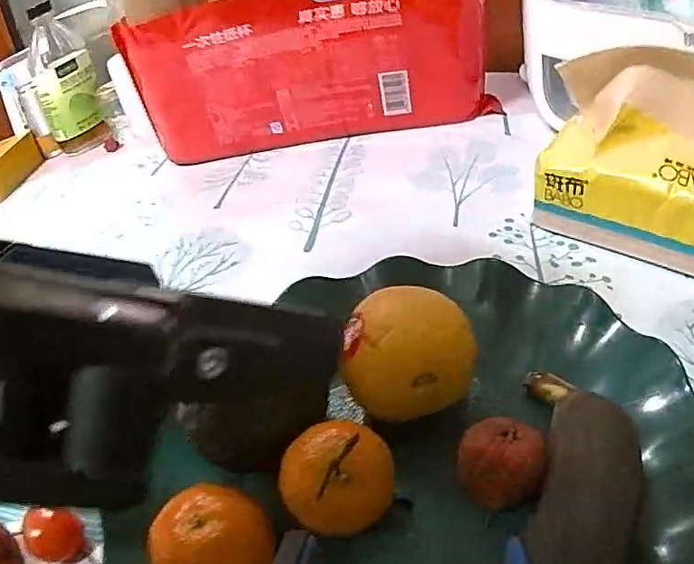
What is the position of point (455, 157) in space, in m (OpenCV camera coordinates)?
(0.075, -0.092, 0.390)

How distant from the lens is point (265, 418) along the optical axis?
0.183 metres

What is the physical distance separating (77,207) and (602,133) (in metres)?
0.429

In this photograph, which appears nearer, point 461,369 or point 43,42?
point 461,369

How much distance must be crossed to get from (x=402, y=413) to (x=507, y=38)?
45.4cm

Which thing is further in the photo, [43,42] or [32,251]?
[43,42]

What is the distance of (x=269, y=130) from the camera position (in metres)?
0.441

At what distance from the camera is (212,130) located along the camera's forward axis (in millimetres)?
441

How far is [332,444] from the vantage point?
0.169m

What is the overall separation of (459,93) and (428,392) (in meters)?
0.302

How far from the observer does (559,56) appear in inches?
13.55

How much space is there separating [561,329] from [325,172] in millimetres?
236

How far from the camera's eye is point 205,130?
1.445 feet

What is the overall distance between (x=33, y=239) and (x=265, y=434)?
37.8cm

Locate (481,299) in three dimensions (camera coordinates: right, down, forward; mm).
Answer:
(60, 7, 244)

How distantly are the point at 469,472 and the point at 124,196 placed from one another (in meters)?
0.395

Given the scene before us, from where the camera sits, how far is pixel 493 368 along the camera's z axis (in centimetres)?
22.6

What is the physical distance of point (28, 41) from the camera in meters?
0.618

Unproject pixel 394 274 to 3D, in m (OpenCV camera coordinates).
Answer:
(0.022, -0.003, 0.259)

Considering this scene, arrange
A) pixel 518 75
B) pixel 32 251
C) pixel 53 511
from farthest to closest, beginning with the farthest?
1. pixel 518 75
2. pixel 53 511
3. pixel 32 251

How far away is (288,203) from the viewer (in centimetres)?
38.0

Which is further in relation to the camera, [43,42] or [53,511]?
[43,42]

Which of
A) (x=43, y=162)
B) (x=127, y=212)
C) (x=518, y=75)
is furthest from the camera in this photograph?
(x=43, y=162)
